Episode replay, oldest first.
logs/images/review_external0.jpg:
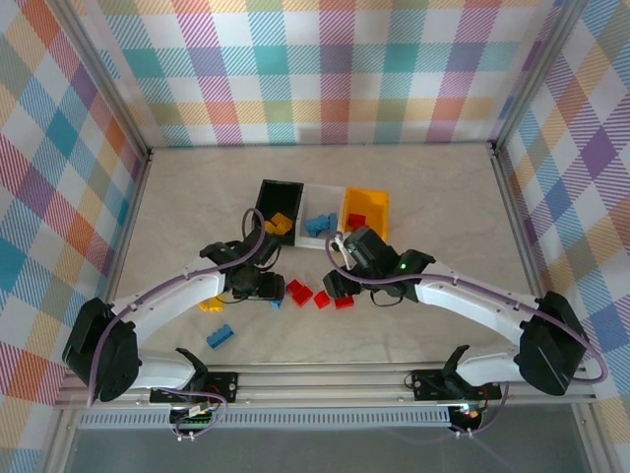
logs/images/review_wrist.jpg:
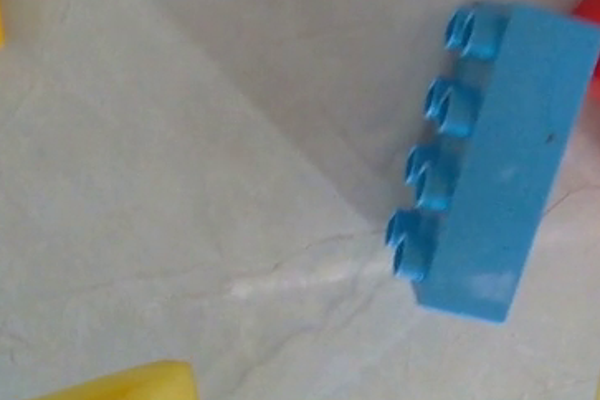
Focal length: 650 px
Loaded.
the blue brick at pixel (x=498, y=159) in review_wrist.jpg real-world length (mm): 62
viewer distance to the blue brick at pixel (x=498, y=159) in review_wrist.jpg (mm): 126
